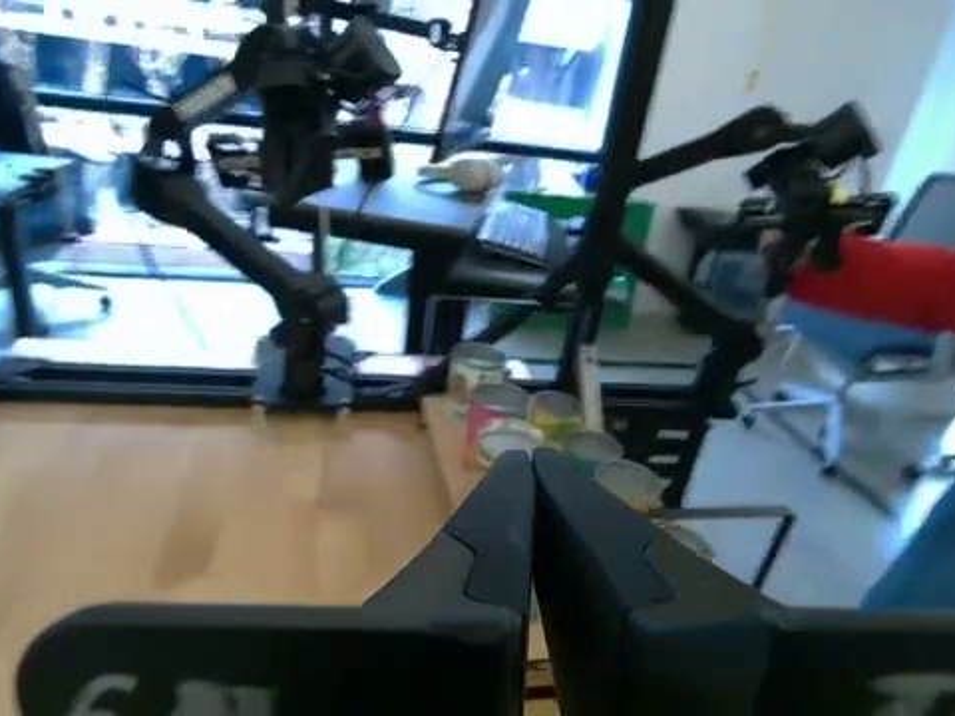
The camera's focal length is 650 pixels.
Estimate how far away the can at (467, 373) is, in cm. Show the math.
Physical size ≈ 7.5 cm
Edges: (447, 390), (497, 350)
Size in pixels = √((497 − 447)² + (390 − 350)²) = 64 px
Distance = focal length × physical size / size in pixels = 650 × 7.5 / 64 = 76.2 cm
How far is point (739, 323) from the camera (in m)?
0.950
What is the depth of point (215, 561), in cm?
58.3
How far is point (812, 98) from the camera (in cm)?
251.5
